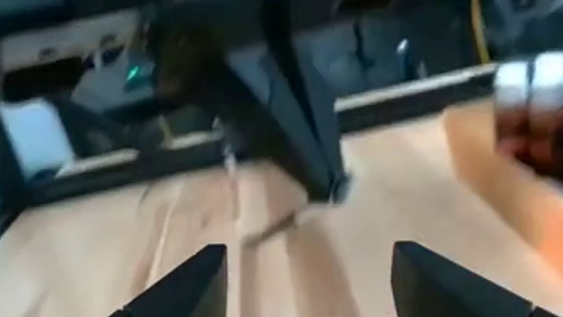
The spot at (307, 238) sits 486mm from the camera.
Out of the spot at (501, 3) and the spot at (403, 180), the one further from the camera is the spot at (501, 3).
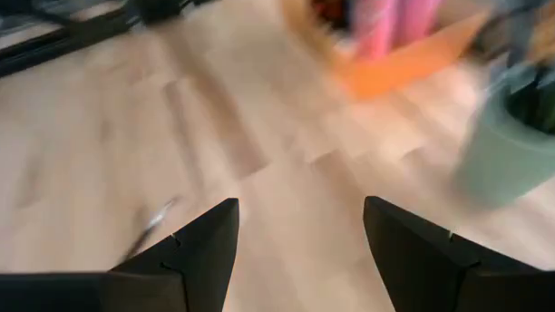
The spot at (440, 179) sits 302mm from the camera.
Out of the spot at (32, 160) and the spot at (53, 106), the one further from the camera is the spot at (53, 106).
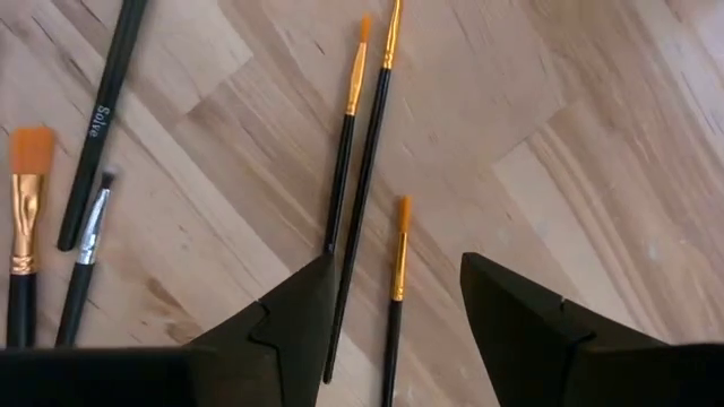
The spot at (170, 54) sits 136mm from the camera.
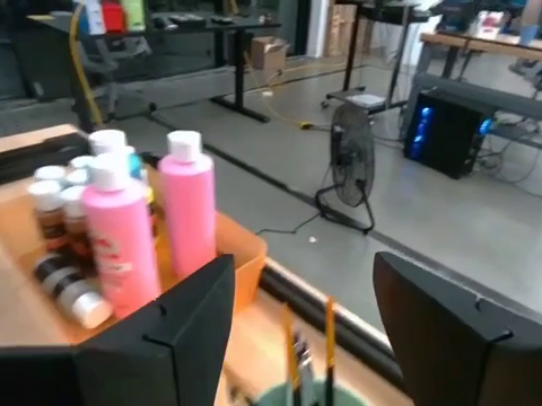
The spot at (225, 165) sits 2420mm from the camera.
